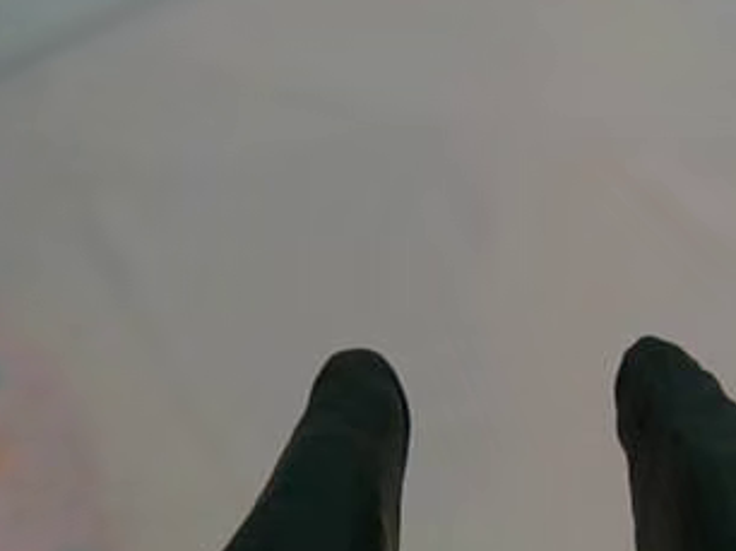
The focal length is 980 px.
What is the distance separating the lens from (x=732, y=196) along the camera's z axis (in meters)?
0.503

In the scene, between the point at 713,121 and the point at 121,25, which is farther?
the point at 121,25

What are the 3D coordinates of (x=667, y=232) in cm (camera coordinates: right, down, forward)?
(15.6, -2.3, 50.2)

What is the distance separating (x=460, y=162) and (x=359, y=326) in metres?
0.123

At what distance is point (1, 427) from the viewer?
0.493m

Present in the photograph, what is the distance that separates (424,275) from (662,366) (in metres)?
0.444

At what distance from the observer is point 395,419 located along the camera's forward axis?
0.097 m

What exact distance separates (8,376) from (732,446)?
20.11 inches

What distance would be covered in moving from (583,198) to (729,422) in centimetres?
46.3

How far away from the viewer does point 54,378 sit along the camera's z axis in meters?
0.570

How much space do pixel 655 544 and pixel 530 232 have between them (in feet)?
1.495

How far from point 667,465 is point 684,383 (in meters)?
0.011

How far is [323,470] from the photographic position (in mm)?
79

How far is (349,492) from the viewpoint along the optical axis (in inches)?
3.00

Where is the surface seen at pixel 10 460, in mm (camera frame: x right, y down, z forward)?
(-170, 88, 480)

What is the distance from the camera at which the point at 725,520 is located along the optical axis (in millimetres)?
71

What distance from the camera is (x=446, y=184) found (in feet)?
1.890

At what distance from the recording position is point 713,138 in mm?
533

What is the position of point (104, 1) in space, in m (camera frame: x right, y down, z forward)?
(-0.218, -0.228, 0.826)
